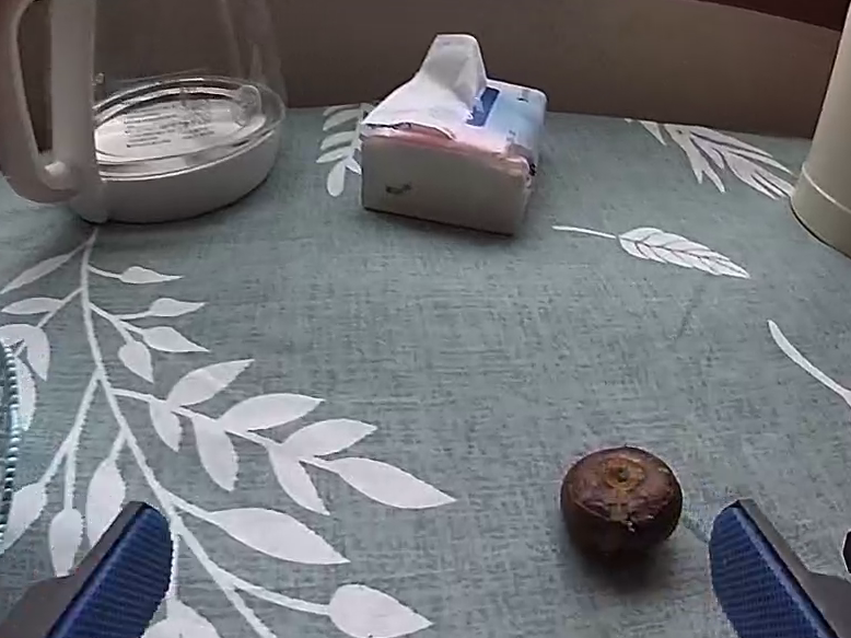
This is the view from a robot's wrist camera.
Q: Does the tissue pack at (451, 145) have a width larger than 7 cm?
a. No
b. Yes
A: b.
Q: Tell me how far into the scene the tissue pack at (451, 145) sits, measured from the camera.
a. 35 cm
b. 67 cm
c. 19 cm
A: a.
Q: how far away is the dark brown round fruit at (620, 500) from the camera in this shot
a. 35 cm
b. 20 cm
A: b.
